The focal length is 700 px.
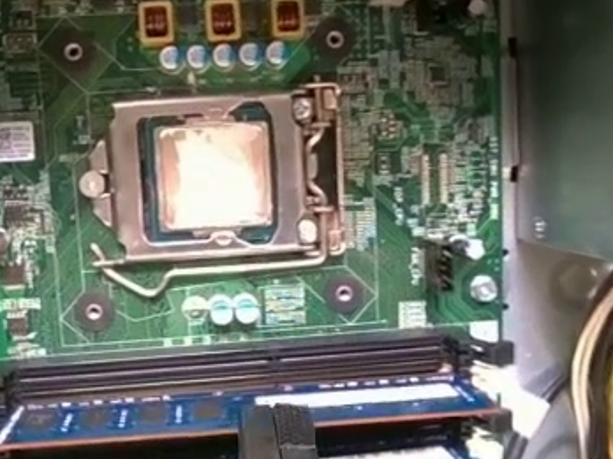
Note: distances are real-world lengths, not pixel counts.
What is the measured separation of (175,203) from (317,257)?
4.5 centimetres

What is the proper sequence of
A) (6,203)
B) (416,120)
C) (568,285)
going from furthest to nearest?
1. (568,285)
2. (416,120)
3. (6,203)

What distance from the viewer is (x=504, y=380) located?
209 millimetres

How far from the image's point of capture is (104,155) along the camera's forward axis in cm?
19.4

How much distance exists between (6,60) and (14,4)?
0.052ft

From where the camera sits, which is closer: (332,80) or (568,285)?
(332,80)

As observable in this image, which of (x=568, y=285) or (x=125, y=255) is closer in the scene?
(x=125, y=255)

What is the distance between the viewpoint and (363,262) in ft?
0.705

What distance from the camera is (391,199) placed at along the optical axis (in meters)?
0.214

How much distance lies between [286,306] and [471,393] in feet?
0.189

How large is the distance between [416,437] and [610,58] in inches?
4.46

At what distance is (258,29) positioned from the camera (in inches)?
7.89

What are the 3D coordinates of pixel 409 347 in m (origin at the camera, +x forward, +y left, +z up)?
(0.215, -0.030, -0.036)

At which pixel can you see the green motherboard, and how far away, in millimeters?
(43, 269), 196 millimeters

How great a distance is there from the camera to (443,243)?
0.211m

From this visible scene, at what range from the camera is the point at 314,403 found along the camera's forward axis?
19.4cm

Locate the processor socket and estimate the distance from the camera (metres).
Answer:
(210,180), 0.198 metres

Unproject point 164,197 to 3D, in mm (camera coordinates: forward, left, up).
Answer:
(196, 41, 9)

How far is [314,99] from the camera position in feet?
0.671
